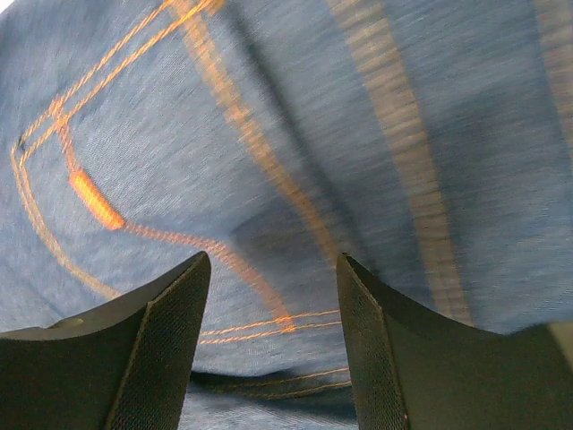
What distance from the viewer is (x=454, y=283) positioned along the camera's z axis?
0.498 ft

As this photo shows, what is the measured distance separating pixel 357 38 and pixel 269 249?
8.9 centimetres

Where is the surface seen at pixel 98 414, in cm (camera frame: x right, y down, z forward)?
(-3.6, 3.7, 6.6)

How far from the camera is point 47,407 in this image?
2.12 inches

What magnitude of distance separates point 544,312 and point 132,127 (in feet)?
0.63

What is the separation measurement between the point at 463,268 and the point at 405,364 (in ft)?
0.32

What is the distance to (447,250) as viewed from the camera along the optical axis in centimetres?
14.3

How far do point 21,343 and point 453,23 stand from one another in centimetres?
12.6

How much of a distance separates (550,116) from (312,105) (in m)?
0.08

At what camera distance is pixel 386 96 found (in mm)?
118

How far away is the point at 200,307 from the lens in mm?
133

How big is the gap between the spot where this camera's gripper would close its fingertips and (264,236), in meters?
0.01

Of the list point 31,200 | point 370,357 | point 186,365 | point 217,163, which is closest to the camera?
point 370,357

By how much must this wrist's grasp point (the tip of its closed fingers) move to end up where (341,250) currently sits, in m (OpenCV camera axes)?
(0.030, -0.004, 0.003)

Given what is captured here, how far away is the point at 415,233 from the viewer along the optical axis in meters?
0.14

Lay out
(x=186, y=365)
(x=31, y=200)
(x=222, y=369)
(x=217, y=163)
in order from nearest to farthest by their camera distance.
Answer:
(x=186, y=365) → (x=217, y=163) → (x=31, y=200) → (x=222, y=369)

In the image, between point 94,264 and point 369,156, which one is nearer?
point 369,156

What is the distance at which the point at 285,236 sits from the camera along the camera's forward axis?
0.494 feet

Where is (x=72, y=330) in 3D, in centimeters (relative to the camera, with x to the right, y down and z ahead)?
(-4.3, 2.2, 6.9)

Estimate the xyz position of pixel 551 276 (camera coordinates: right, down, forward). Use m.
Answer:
(0.106, 0.022, 0.139)

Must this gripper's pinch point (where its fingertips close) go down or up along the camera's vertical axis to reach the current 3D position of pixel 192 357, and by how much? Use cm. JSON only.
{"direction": "down", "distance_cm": 3.1}

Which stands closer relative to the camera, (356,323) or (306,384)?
(356,323)

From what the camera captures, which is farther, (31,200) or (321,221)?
(31,200)

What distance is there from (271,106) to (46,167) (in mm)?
115

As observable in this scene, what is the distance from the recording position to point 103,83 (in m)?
0.13

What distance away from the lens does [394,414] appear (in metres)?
0.07

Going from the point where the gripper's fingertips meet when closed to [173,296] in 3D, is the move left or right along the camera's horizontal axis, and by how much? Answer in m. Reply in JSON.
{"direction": "left", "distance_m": 0.027}
